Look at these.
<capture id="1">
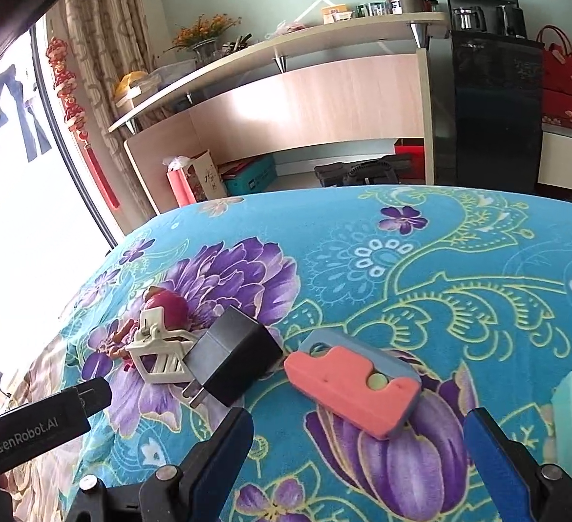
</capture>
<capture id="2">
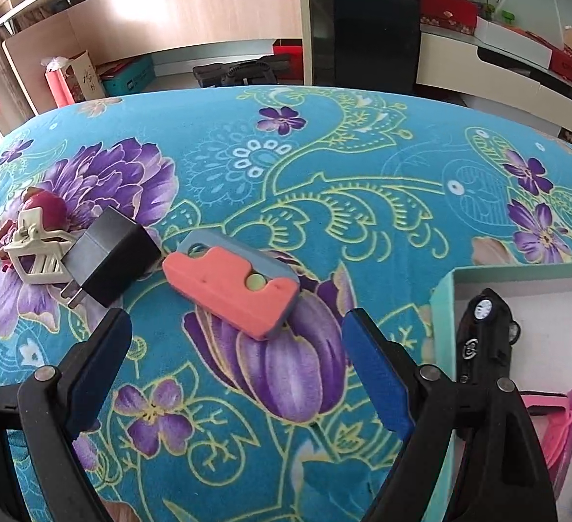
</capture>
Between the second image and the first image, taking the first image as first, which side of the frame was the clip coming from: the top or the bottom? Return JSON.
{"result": "the bottom"}
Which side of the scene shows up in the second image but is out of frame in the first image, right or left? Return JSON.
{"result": "right"}
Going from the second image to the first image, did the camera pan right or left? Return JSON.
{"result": "left"}
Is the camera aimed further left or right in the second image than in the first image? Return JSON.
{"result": "right"}
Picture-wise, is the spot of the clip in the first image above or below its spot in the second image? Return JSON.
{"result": "below"}
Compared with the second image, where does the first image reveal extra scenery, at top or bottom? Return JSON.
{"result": "top"}
